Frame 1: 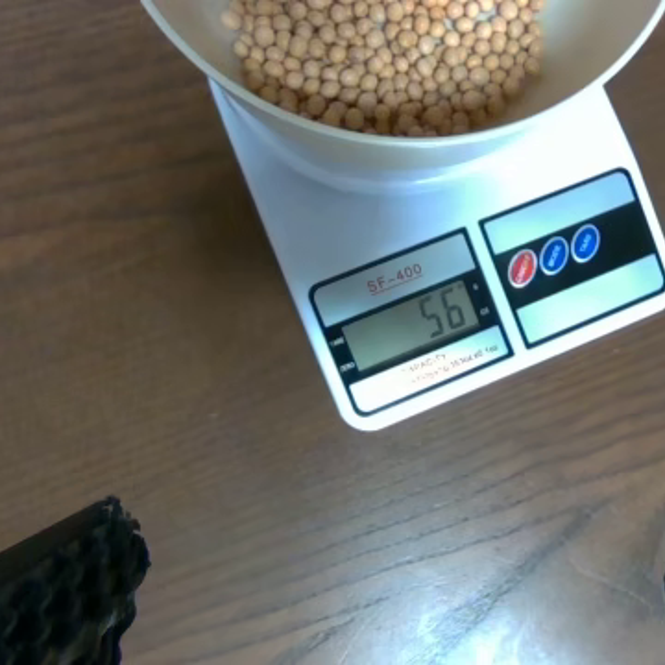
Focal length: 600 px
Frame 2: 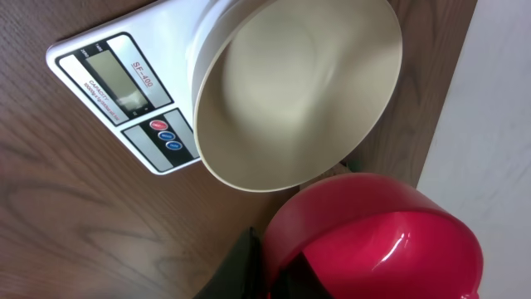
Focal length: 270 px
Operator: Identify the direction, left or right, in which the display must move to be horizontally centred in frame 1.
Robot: left
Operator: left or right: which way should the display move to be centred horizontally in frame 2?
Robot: right
